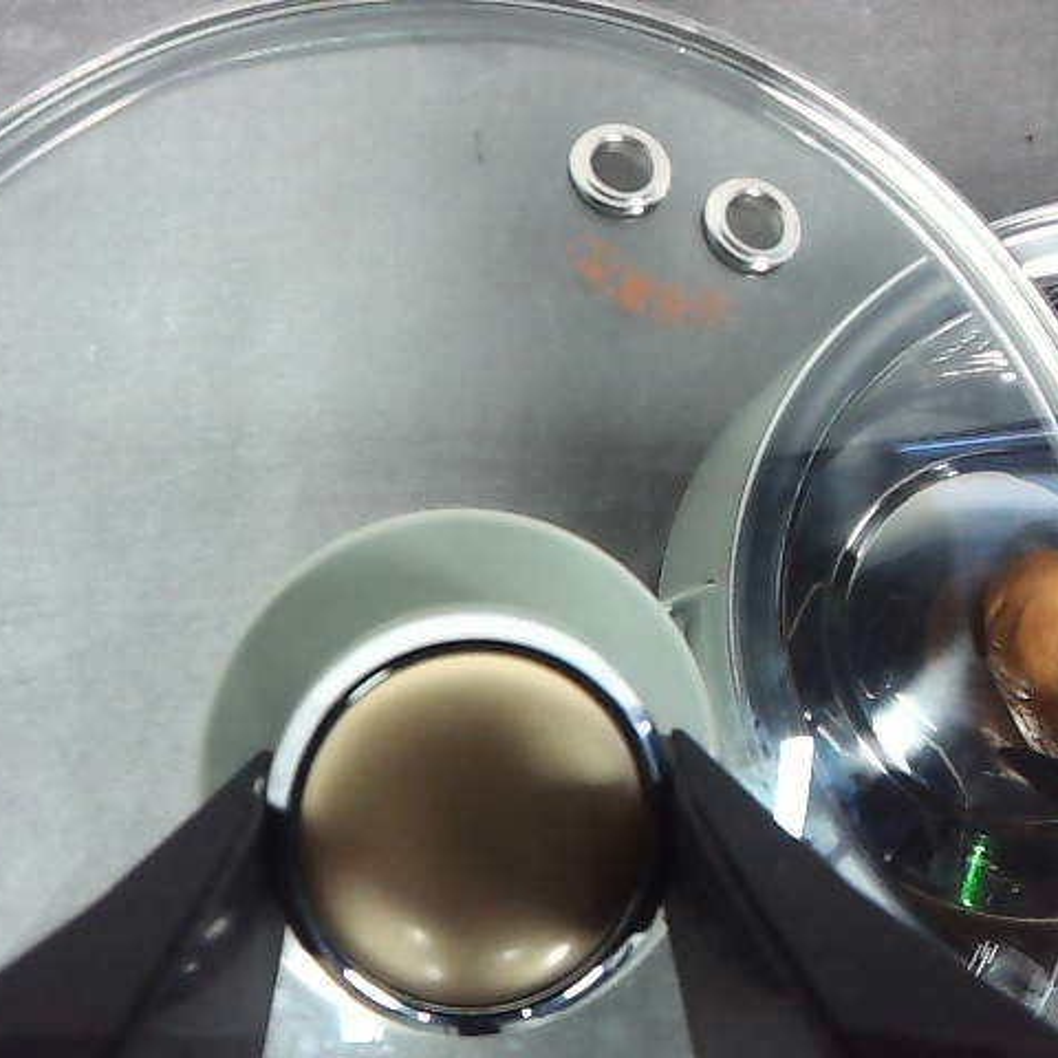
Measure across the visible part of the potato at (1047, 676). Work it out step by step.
Physical size ≈ 6.6 cm
Opposite edges: (1034, 552), (1056, 756)
Apparent size = √((1056 - 1034)² + (756 - 552)²) = 205 px
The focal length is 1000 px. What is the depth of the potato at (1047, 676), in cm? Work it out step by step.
Distance from the camera = focal length · physical size / apparent size = 1000 · 6.6 / 205 = 32.2 cm
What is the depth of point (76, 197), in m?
0.459
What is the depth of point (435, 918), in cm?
10.3
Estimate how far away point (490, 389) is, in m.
0.431
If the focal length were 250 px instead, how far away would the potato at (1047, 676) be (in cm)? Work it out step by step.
Distance from the camera = focal length · physical size / apparent size = 250 · 6.6 / 205 = 8.0 cm
